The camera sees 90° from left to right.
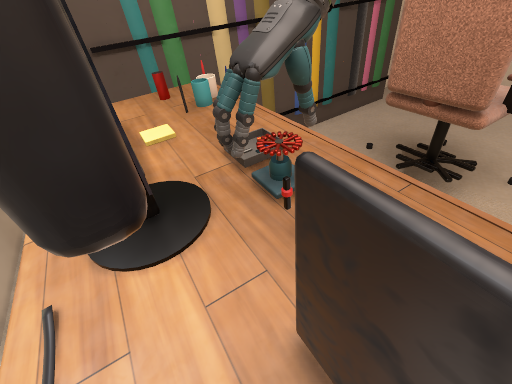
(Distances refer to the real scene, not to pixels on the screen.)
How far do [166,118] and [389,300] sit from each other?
1.124 meters

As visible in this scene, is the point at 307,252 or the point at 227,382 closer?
the point at 307,252

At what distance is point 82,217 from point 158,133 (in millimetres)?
933

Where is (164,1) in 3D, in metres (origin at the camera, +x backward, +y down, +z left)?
(-1.457, -1.086, 0.522)

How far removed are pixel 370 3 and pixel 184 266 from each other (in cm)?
272.7

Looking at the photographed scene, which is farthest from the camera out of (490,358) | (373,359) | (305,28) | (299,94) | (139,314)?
(139,314)

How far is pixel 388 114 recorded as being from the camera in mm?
2606

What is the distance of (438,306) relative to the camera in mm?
114

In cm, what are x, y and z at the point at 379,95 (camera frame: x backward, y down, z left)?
(-289.6, -109.4, -140.0)

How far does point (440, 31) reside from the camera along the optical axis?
1.165m

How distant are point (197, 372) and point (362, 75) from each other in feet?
9.548

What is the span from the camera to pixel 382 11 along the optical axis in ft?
7.637

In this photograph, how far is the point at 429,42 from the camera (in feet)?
4.000

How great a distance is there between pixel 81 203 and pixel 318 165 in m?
0.123

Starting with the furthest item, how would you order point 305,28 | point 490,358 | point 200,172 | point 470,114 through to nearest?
point 470,114, point 200,172, point 305,28, point 490,358

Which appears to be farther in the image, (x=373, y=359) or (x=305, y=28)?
(x=305, y=28)

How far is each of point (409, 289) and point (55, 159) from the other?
15.3 centimetres

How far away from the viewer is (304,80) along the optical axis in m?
0.291

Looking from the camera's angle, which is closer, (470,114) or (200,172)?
(200,172)

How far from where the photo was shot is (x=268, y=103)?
7.075ft

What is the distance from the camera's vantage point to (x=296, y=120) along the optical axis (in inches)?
95.88

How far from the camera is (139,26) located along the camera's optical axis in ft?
4.793

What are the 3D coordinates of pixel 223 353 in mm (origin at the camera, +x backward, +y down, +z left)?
(-359, 227, 46)
